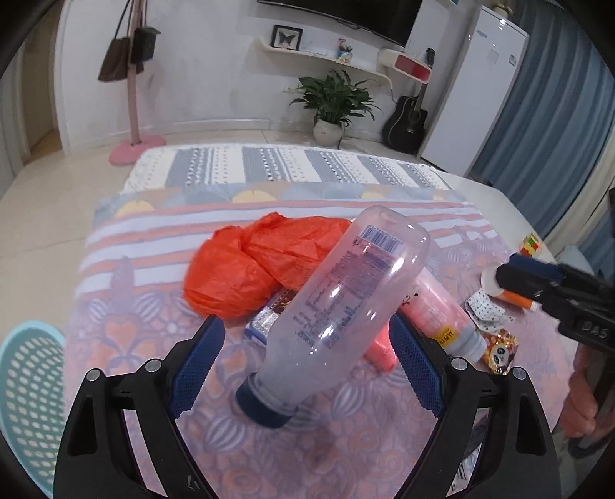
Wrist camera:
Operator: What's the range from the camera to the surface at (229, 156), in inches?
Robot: 14.3in
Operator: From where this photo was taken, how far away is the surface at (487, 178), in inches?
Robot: 67.0in
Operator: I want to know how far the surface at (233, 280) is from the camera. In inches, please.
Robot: 6.3in
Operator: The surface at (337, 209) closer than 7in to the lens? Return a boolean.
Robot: False
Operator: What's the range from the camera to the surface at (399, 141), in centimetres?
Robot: 175.9cm
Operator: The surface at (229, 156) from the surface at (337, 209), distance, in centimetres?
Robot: 20.6cm
